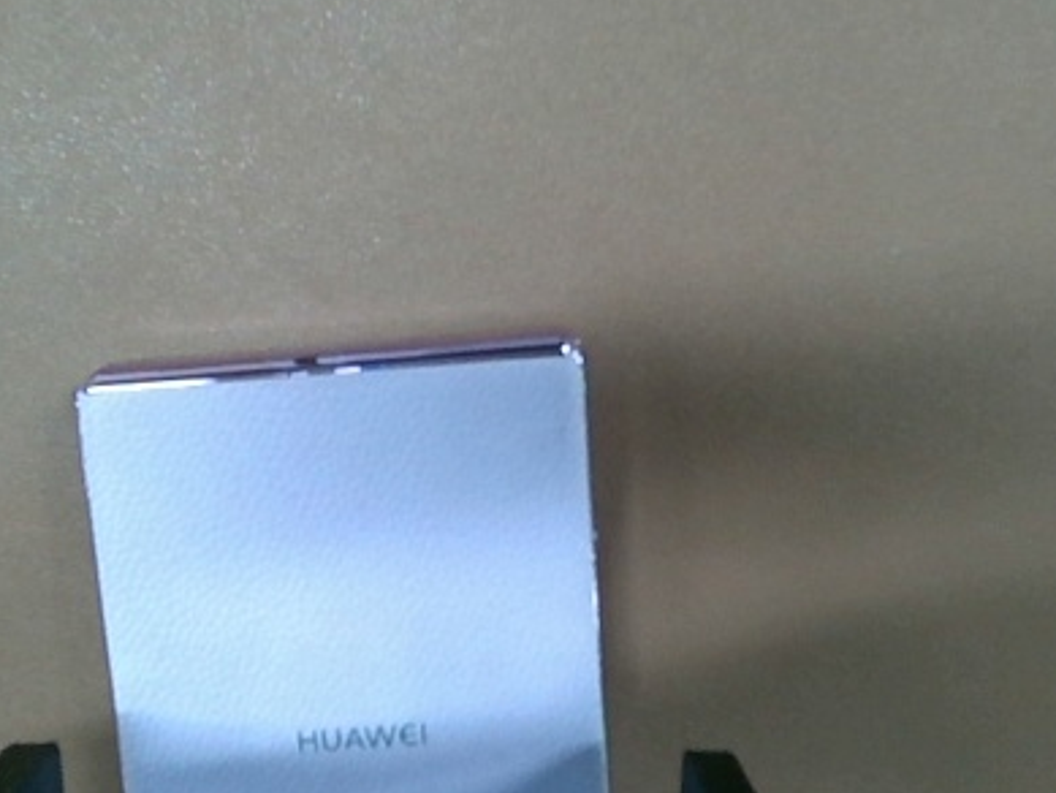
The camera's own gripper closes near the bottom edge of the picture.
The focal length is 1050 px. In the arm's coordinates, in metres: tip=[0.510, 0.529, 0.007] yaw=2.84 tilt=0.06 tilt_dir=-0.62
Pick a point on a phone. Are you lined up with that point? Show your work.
Phone: pixel (348, 625)
Where the gripper would land: (382, 777)
Error right in the picture ≈ -0.004 m
Error up in the picture ≈ 0.026 m
Picture right, in the arm's axes = (cos(yaw), sin(yaw)) = (cos(2.84), sin(2.84)) = (-0.955, 0.297)
Picture up, in the arm's axes = (-sin(yaw), cos(yaw)) = (-0.297, -0.955)
Move = error right × picture right + error up × picture up = -0.004 × (-0.955, 0.297) + 0.026 × (-0.297, -0.955) = (-0.004, -0.026) m
New position = tip + move = (0.510, 0.529) + (-0.004, -0.026) = (0.506, 0.503) m
Length of the move = √((-0.004)² + (-0.026)²) = 0.026 m
Lined up (within 0.02 m)? 0.026 ≥ 0.02, so no
